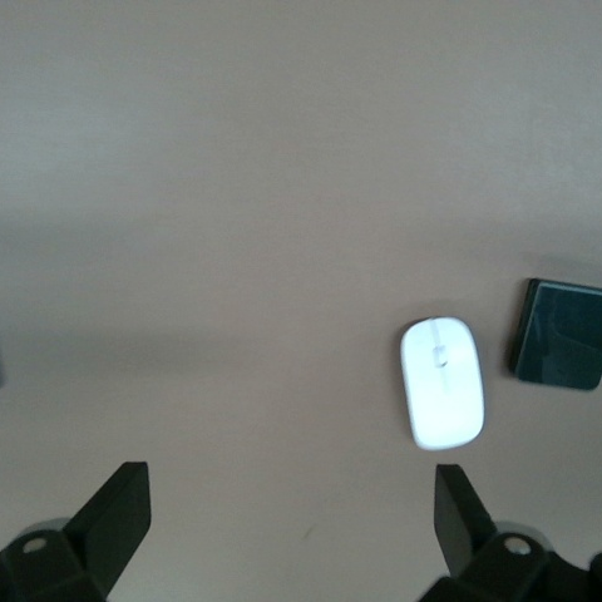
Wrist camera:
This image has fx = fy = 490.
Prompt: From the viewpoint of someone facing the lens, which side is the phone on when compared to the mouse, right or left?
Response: Left.

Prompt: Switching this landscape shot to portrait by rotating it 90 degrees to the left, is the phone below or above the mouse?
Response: Above.

